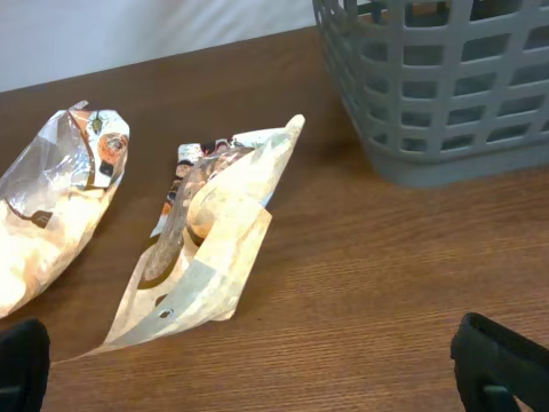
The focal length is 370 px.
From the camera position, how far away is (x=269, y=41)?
0.54 m

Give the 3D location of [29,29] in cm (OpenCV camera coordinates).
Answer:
(-36.1, -26.0, 53.5)

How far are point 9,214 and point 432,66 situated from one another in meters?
0.31

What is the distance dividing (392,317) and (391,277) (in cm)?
2.9

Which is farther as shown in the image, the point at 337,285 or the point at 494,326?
the point at 337,285

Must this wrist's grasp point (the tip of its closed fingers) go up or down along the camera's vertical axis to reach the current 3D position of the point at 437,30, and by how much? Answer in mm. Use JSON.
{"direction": "up", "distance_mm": 120}

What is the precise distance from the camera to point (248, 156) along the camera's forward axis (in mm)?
267

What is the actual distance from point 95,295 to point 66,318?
0.722ft

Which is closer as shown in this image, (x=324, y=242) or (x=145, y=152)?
(x=324, y=242)

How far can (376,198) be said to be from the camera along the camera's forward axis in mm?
299

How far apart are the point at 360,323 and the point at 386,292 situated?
2.7 cm

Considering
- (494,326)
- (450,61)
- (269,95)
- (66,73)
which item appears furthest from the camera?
(66,73)

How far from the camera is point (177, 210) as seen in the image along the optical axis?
0.906 ft

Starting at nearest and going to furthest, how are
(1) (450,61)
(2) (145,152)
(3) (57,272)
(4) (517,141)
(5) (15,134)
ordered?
(1) (450,61)
(4) (517,141)
(3) (57,272)
(2) (145,152)
(5) (15,134)

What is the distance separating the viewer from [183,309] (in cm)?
20.2

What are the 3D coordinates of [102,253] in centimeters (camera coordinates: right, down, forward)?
(-14.5, 4.0, 30.9)

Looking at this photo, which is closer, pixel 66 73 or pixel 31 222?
pixel 31 222

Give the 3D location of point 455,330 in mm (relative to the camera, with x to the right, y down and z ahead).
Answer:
(106, 73, 218)

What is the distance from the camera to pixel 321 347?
0.22 meters

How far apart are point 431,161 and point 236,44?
408 millimetres

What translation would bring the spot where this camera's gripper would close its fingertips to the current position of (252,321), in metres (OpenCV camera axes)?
(-0.012, 0.042, 0.149)

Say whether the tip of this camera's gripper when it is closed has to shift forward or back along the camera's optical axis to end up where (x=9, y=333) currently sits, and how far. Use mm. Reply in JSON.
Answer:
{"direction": "back", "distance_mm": 27}

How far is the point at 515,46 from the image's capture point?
190 mm

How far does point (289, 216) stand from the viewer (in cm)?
30.1

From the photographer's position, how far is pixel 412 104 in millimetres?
223

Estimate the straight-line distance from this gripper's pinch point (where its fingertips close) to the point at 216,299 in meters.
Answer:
0.12

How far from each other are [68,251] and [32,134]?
27.4cm
